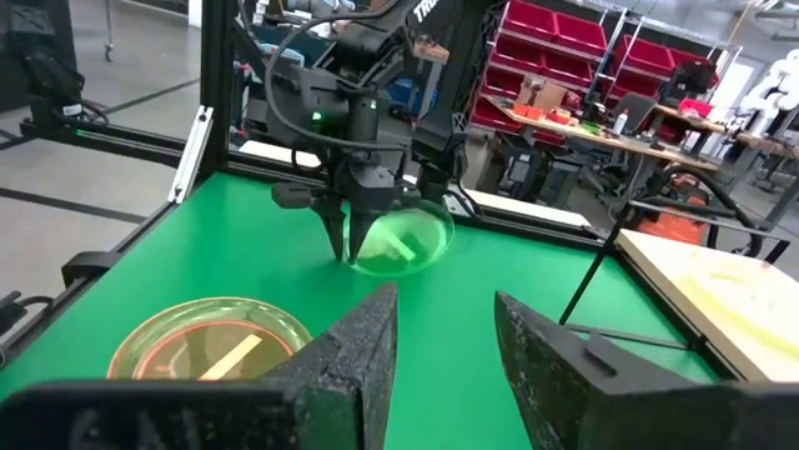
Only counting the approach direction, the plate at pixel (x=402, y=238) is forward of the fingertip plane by 41 cm.
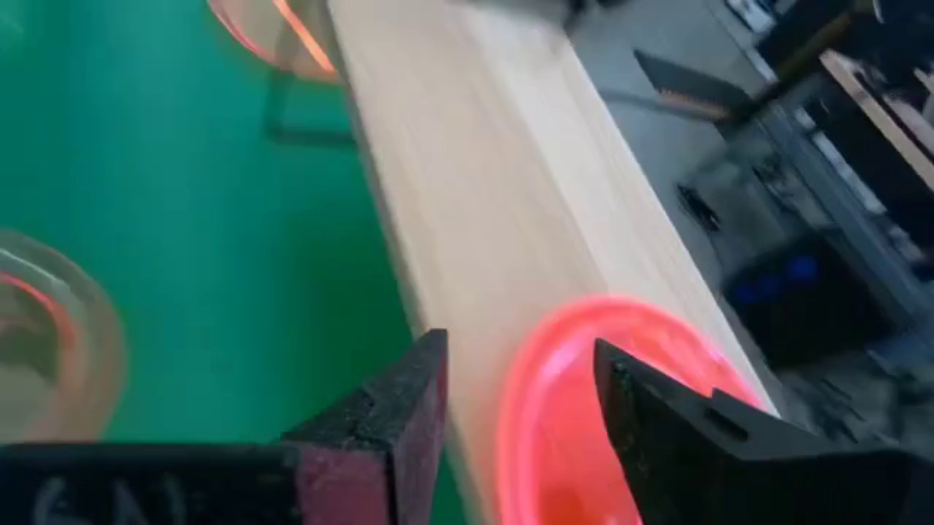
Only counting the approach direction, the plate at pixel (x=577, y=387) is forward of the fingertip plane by 6 cm.
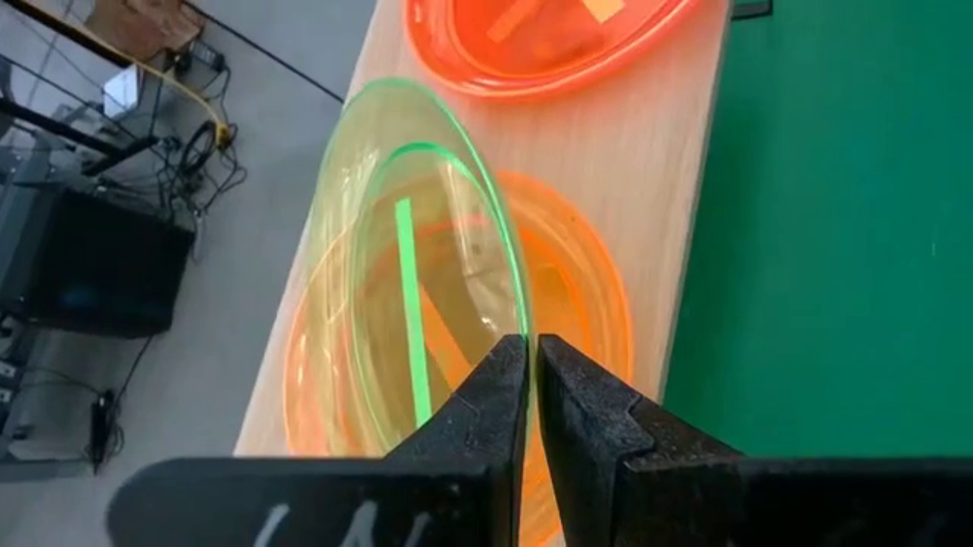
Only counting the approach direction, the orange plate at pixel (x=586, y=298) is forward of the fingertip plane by 6 cm.
